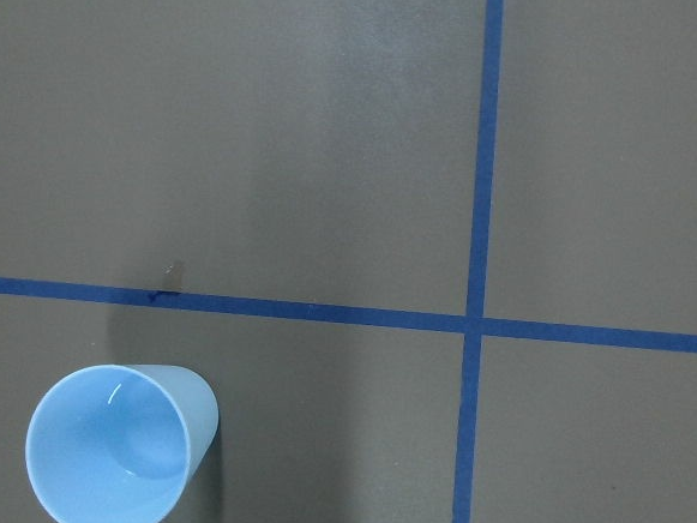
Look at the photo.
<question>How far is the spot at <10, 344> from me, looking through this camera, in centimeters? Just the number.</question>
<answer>33.4</answer>
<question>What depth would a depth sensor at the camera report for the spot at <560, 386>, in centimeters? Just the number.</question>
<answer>31.8</answer>
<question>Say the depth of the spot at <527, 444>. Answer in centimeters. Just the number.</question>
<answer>31.8</answer>
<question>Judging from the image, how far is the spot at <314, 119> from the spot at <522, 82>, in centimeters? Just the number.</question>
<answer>12.4</answer>
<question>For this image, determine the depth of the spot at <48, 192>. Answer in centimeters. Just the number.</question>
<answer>33.6</answer>
